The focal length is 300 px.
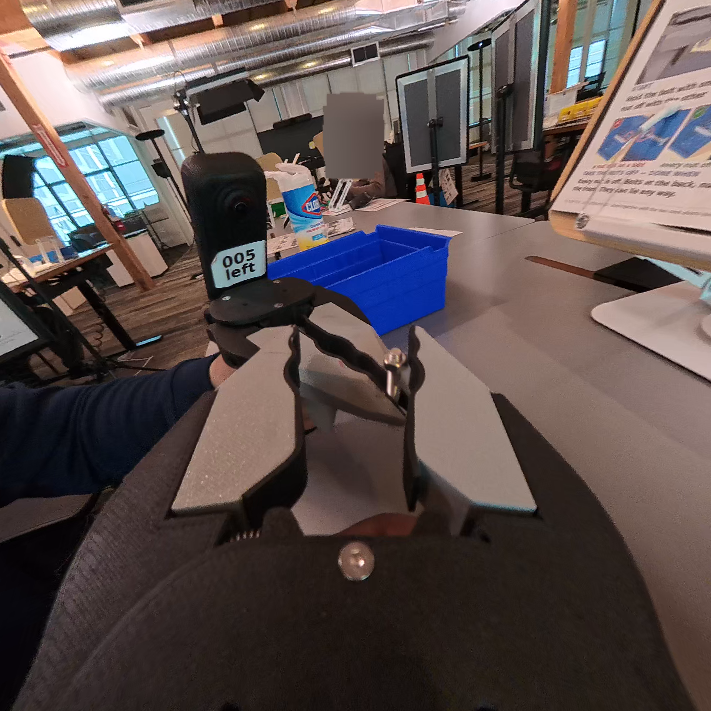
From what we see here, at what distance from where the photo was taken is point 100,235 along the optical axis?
4.515 m

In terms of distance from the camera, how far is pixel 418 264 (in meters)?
0.384

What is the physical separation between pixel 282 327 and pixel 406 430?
0.126 metres

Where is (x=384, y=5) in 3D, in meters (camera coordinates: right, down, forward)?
(0.457, -5.580, 4.754)

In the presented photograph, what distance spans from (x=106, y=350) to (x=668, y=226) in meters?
3.744

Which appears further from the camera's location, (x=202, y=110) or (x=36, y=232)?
(x=36, y=232)

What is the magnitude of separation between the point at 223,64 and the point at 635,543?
22.999 ft

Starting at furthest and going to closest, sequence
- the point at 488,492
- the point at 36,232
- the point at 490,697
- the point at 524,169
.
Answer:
the point at 524,169 > the point at 36,232 > the point at 488,492 > the point at 490,697

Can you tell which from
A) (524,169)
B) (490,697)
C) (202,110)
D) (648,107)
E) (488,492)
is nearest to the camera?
(490,697)

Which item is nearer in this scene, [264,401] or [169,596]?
[169,596]

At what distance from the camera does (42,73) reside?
3.938 meters

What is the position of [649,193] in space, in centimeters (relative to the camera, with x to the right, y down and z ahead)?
(23.3, -12.9, 23.7)

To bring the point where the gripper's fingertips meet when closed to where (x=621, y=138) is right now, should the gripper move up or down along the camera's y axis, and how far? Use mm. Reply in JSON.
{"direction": "up", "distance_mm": 179}

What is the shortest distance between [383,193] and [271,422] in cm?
211.2

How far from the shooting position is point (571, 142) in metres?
2.340

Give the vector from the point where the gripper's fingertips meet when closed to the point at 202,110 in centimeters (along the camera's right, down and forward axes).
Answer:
(-65.9, -103.9, 113.2)

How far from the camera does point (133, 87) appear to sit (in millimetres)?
4725

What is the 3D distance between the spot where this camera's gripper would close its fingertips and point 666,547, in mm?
214

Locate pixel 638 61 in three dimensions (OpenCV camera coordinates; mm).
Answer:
(248, -258, 262)

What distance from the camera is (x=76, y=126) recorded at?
4.544m

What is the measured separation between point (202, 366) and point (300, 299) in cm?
15.7

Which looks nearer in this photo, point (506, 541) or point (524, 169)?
point (506, 541)

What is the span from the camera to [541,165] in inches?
90.71

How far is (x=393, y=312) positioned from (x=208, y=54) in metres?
6.428

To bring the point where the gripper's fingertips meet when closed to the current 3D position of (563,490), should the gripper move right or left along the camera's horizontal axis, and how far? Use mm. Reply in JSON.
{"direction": "right", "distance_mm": 46}

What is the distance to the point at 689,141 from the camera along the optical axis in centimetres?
22.1

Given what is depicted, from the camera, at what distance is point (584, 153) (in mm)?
297
